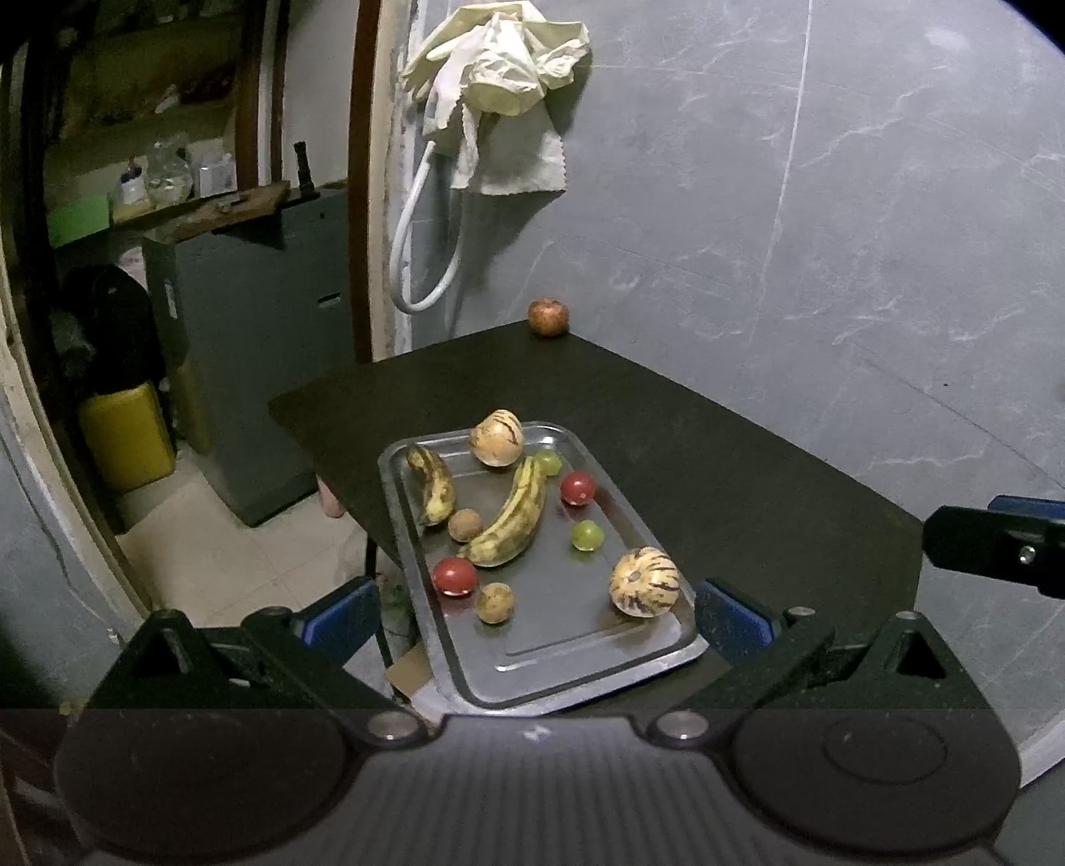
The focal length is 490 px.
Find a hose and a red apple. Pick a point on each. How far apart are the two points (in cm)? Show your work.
Hose: at (399, 246), depth ≈ 71.4 cm
Red apple: at (548, 315), depth ≈ 75.0 cm
Gap across the image ≈ 26.4 cm
Depth gap = 75.0 − 71.4 = 3.6 cm
Total distance = √(gap across the image² + depth gap²) = √(26.4² + 3.6²) = 26.6 cm
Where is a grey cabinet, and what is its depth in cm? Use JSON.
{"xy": [253, 347], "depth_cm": 108.9}
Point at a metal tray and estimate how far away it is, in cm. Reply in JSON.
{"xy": [586, 657], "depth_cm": 33.3}
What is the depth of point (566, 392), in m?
0.636
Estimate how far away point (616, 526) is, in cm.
44.2
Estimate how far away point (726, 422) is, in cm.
62.7
